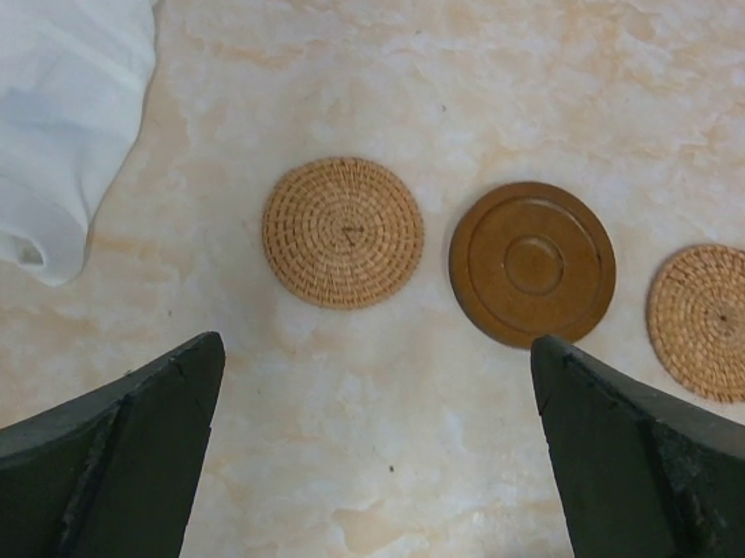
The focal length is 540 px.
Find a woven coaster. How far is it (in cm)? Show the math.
Position in the image: (719, 321)
Opposite edges: (720, 246), (720, 400)
Apparent span = 400 - 246 = 154 px
Actual span ~ 10.4 cm
Distance = focal length * actual span / apparent span = 540 * 10.4 / 154 = 36.5 cm
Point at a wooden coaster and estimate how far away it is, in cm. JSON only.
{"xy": [532, 262], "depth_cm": 34.1}
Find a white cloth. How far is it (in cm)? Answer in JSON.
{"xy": [44, 37], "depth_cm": 30.4}
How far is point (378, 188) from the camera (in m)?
0.336
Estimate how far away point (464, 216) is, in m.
0.336
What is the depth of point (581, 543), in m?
0.113
